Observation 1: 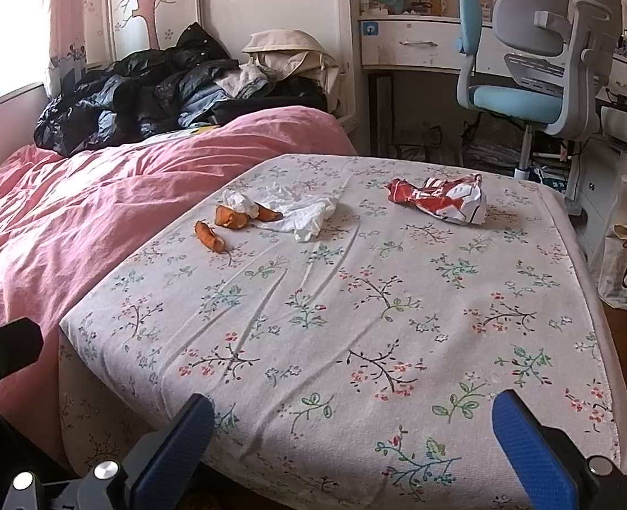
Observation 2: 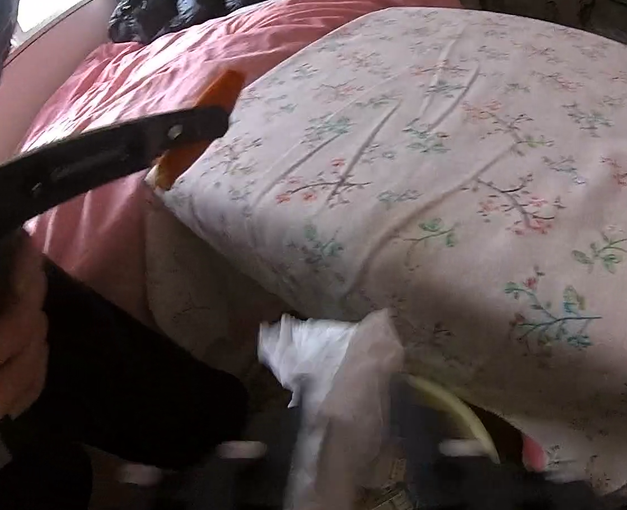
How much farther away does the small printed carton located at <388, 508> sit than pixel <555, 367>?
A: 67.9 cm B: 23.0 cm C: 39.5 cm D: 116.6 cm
B
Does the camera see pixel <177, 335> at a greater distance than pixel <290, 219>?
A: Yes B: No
A
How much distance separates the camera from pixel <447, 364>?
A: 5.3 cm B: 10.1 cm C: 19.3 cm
C
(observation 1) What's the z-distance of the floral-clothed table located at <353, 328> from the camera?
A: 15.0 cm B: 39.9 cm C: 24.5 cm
C
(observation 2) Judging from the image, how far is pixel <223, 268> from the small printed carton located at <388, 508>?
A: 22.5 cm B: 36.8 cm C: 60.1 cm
B
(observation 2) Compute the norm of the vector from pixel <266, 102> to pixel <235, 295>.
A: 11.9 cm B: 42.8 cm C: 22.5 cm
C
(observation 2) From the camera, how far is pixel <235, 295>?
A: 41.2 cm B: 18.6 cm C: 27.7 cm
A
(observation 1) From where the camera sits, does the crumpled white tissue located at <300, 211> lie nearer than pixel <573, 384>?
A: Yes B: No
B
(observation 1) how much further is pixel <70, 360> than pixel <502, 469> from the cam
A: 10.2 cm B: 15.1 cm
B
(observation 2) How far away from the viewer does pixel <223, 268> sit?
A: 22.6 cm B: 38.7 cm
B
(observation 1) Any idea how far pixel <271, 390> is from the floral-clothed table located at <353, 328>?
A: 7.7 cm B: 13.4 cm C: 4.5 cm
A
